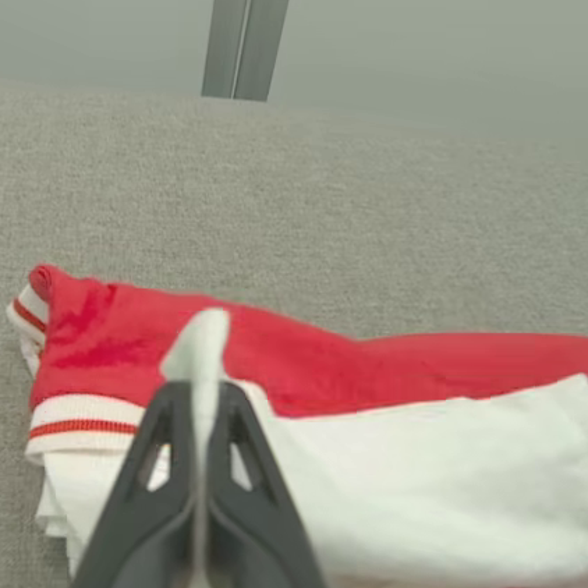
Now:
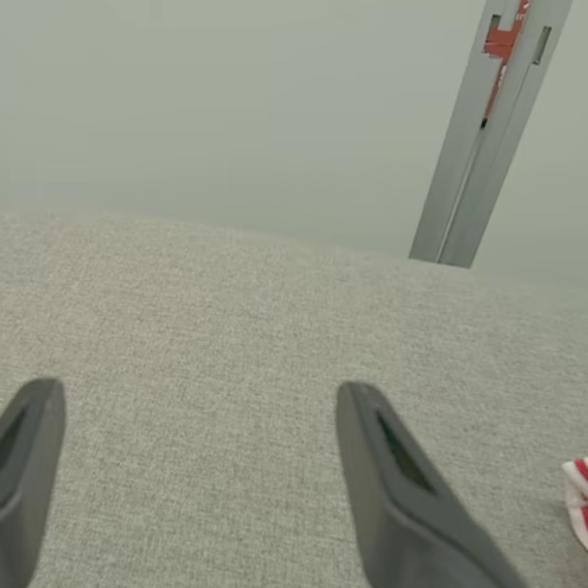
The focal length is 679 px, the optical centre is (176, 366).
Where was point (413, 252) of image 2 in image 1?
[204, 92]
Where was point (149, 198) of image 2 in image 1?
out of view
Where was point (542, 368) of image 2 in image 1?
[306, 202]
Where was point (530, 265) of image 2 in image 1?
[324, 94]
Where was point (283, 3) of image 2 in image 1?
out of view
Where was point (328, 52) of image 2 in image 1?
out of view
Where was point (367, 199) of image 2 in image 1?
[145, 34]
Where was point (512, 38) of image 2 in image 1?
out of view
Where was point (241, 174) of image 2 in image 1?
out of view
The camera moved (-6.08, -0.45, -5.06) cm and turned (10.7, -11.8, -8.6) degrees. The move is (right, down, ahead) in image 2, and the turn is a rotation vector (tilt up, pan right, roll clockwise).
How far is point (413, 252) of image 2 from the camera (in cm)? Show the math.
In image 1: (204, 92)
Lens distortion: small
With the camera's turn undone = (204, 92) rotated by (-10.7, 11.8, 8.6) degrees = (373, 241)
Disparity in x = 373 − 413 = -40 px
Pixels from centre = 373 − 176 = 197 px
Depth = (focal length × move right − pixels from centre × move ahead) ÷ disparity = (679 × (-6.08) − 197 × (-5.06)) ÷ (-40) = (-4128.32 − (-996.82)) ÷ (-40) = -3131.5 ÷ (-40) = 78.3 cm
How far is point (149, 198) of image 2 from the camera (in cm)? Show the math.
In image 1: out of view, so can't triangulate
Depth ≈ 80.2 cm
